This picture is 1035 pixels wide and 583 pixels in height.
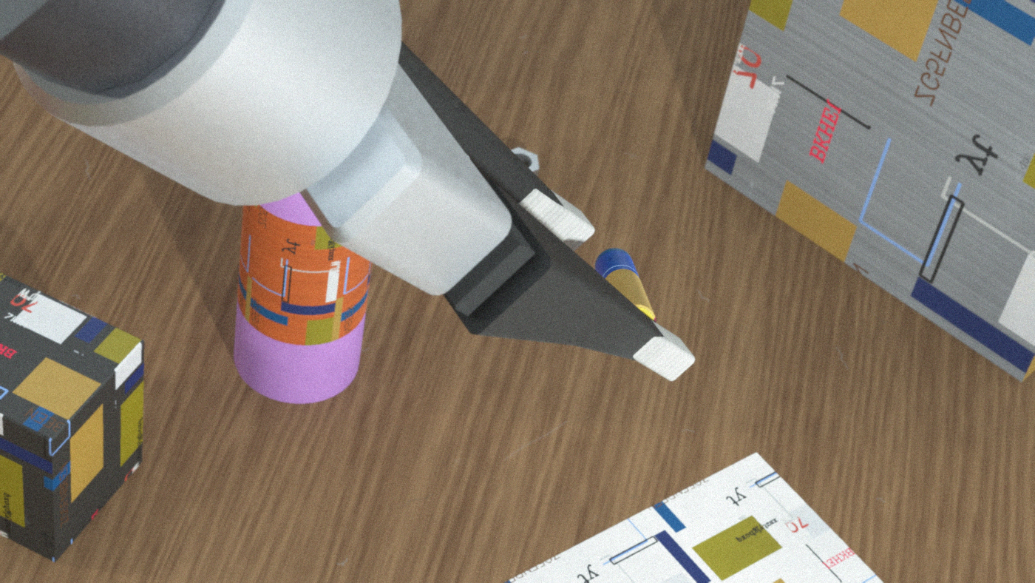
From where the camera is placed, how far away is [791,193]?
3.513ft

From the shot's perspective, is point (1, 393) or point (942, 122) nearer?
point (1, 393)

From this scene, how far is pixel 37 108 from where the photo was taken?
41.88 inches

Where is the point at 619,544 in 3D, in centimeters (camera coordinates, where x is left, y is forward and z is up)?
(-4.6, 91.2, -11.5)

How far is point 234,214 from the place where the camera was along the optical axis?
3.373ft

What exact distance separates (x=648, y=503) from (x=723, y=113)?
0.809 feet

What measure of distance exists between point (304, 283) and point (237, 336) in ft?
0.225

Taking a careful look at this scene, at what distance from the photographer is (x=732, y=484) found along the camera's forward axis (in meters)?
0.948

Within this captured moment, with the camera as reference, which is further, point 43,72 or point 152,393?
point 152,393

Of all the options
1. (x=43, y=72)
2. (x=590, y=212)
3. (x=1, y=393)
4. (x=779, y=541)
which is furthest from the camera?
(x=590, y=212)

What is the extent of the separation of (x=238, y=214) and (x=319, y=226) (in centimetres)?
17.4

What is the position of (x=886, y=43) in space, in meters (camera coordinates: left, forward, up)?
(-0.180, 0.980, 0.121)

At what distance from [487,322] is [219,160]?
0.241 feet

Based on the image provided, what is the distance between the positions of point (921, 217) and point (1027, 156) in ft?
0.256

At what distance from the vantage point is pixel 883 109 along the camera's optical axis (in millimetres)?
1001

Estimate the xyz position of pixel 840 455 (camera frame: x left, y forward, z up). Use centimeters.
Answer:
(-15.6, 97.1, -7.9)

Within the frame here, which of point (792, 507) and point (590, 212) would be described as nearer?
point (792, 507)

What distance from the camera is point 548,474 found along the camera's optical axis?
3.070ft

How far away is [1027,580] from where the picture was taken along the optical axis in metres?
0.932

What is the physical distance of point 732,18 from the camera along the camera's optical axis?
1210 millimetres

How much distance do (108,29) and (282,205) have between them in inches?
20.64

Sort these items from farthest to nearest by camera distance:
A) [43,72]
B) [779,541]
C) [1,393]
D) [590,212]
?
[590,212] → [779,541] → [1,393] → [43,72]

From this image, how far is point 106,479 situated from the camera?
0.875 metres
